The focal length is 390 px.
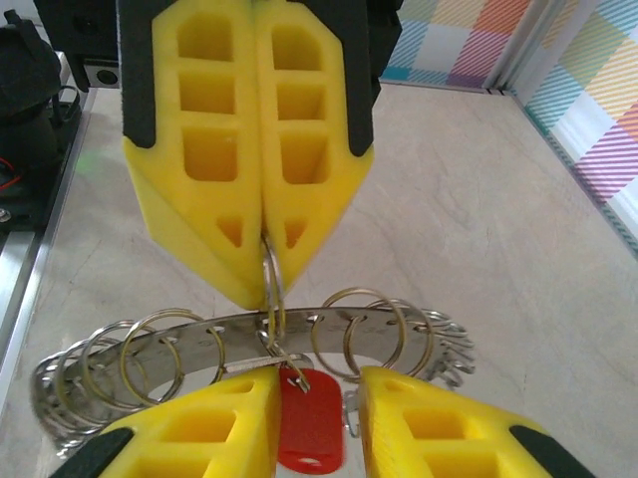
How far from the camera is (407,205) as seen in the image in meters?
0.501

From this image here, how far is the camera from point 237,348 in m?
0.097

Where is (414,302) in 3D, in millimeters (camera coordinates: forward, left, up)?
(412, -105, -65)

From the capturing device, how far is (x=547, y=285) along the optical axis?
0.464m

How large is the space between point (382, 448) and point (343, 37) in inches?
3.24

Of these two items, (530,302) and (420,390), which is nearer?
(420,390)

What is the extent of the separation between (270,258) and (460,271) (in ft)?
1.362

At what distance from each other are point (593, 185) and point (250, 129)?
715mm

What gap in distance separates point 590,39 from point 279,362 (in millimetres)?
788

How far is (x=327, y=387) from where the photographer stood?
0.316ft

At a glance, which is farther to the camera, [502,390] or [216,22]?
[502,390]

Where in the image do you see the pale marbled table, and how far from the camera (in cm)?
(478,199), 53.7 cm

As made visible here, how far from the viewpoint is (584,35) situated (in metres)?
0.641

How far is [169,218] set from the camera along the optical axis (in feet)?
0.247

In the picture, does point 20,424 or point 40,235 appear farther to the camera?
point 40,235

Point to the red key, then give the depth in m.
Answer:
(309, 430), 0.091 m

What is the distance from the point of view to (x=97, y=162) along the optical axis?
0.447m

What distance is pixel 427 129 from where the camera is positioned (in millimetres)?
617

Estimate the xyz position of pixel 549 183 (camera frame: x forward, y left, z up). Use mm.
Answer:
(591, -358, 86)
